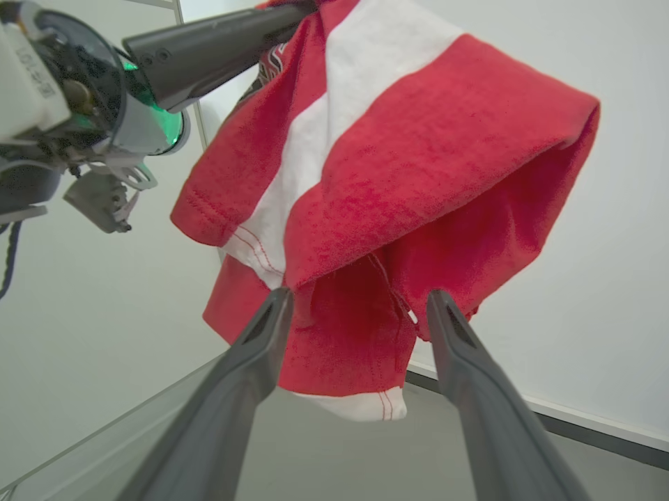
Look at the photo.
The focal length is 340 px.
Pixel <25, 355> sits 23.0 inches from the camera.
Of the two, pixel <445, 161> and pixel <369, 477>, the farther is pixel <369, 477>.
Given pixel <157, 338> and pixel <585, 322>, the farther one from the lens is pixel <157, 338>.
Between pixel <220, 223> and pixel <596, 337>, the one that lies farther from the camera is pixel <596, 337>.
Measured point to point, pixel <157, 338> and pixel <596, 337> are 34.9 inches apart.
